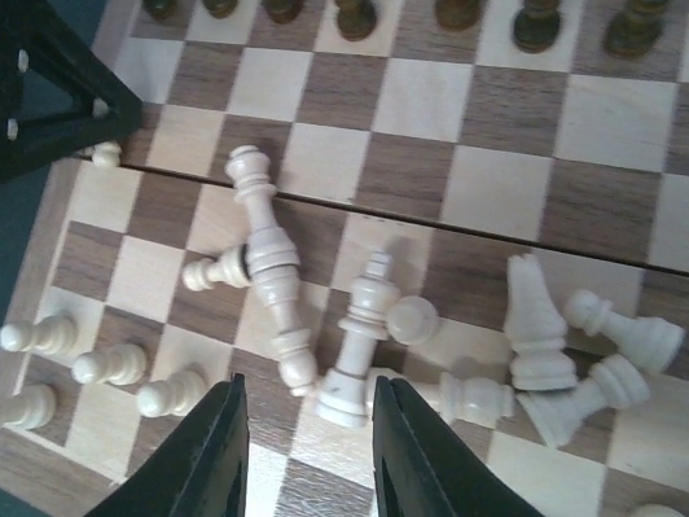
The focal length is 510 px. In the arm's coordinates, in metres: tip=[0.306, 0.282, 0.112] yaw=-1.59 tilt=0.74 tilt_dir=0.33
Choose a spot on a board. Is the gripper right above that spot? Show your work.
Board: pixel (573, 148)
Going straight down, the gripper lands at: (372, 385)
Gap right in the picture ≈ 0.065 m
Gap up in the picture ≈ 0.073 m
Picture right, in the arm's axes = (cos(yaw), sin(yaw)) = (cos(-1.59), sin(-1.59)) = (-0.019, -1.000)
Picture up, in the arm's axes = (-sin(yaw), cos(yaw)) = (1.000, -0.019)
Move = gap right · picture right + gap up · picture up = 0.065 · (-0.019, -1.000) + 0.073 · (1.000, -0.019) = (0.072, -0.066) m
New position = tip + move = (0.306, 0.282) + (0.072, -0.066) = (0.378, 0.216) m
Distance to move = √(0.072² + (-0.066)²) = 0.098 m
Lined up (within 0.02 m)? 0.098 ≥ 0.02, so no
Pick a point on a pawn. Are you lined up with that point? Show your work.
Pawn: pixel (535, 22)
Going straight down, the gripper lands at: (372, 385)
Gap right in the picture ≈ 0.057 m
Gap up in the picture ≈ 0.112 m
Picture right, in the arm's axes = (cos(yaw), sin(yaw)) = (cos(-1.59), sin(-1.59)) = (-0.019, -1.000)
Picture up, in the arm's axes = (-sin(yaw), cos(yaw)) = (1.000, -0.019)
Move = gap right · picture right + gap up · picture up = 0.057 · (-0.019, -1.000) + 0.112 · (1.000, -0.019) = (0.111, -0.059) m
New position = tip + move = (0.306, 0.282) + (0.111, -0.059) = (0.417, 0.223) m
Distance to move = √(0.111² + (-0.059)²) = 0.126 m
Lined up (within 0.02 m)? 0.126 ≥ 0.02, so no
